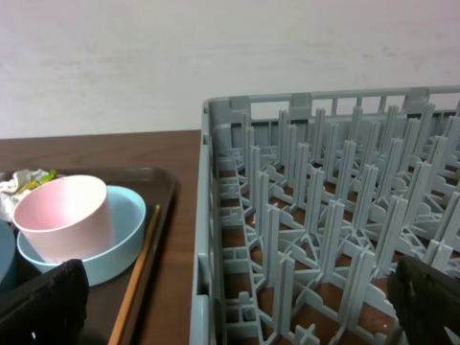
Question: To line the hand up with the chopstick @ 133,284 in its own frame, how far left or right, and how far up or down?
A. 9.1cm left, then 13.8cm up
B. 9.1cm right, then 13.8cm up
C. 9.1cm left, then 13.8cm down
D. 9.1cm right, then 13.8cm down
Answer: C

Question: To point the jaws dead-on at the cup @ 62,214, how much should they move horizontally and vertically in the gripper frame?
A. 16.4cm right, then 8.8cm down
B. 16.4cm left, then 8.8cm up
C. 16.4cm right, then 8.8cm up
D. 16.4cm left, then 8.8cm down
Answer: D

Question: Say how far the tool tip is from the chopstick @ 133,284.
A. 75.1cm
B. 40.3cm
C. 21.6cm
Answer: C

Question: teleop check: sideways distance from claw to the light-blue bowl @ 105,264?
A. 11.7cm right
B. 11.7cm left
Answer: B

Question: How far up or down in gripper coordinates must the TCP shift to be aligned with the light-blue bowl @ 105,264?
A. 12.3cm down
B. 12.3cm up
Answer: A

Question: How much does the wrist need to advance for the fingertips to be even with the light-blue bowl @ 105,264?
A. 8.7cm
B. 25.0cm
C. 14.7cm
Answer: C

